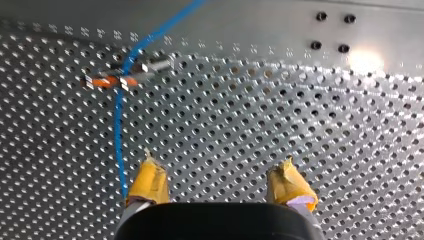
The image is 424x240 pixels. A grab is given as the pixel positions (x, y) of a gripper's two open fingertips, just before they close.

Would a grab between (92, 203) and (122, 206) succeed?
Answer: No

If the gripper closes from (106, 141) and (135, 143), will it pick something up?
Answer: Yes

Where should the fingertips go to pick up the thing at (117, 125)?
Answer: [[110, 151], [132, 152]]

